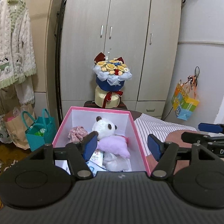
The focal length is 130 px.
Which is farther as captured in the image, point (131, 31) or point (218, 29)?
point (131, 31)

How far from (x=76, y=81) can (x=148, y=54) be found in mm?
668

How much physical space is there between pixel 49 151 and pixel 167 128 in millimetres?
574

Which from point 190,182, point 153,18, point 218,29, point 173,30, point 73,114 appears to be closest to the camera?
point 190,182

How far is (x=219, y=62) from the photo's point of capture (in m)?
0.58

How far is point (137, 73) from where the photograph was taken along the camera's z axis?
1.09m

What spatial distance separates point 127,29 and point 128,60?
273 mm

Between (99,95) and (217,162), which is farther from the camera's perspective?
(99,95)

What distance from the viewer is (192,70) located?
88.6 centimetres

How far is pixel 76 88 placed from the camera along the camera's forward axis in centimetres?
105.4

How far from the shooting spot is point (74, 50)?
90.0 centimetres

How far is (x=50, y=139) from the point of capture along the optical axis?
95.4 centimetres

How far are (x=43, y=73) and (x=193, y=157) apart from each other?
124.1 centimetres

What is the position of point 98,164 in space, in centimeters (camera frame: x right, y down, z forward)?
(-3.8, 13.9, 32.5)

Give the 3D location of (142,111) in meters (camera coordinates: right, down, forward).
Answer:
(0.311, 0.000, 1.301)

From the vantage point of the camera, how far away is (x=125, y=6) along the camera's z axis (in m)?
0.78

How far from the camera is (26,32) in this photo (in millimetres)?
700
